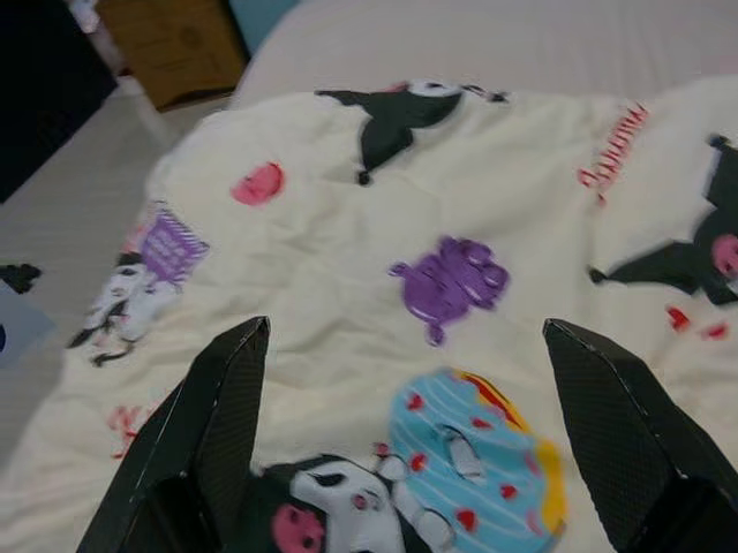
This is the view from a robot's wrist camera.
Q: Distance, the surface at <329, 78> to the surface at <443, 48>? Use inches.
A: about 8.2 inches
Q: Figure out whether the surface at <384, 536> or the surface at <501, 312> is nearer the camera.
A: the surface at <384, 536>
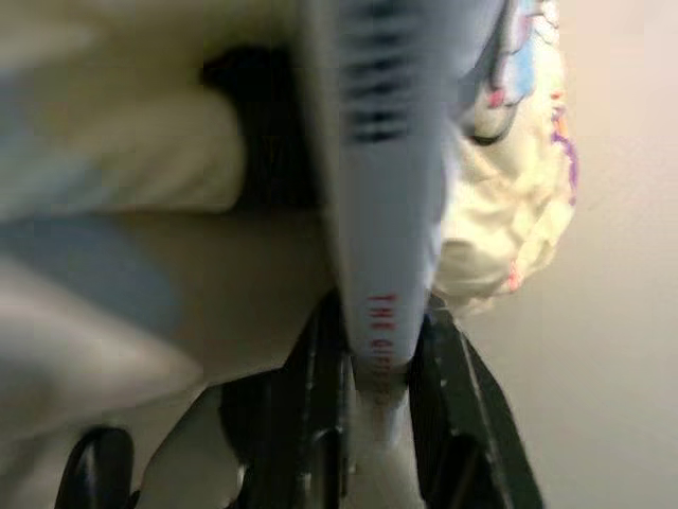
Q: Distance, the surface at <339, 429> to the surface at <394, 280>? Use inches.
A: about 1.0 inches
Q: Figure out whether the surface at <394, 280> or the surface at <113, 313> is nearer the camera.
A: the surface at <394, 280>
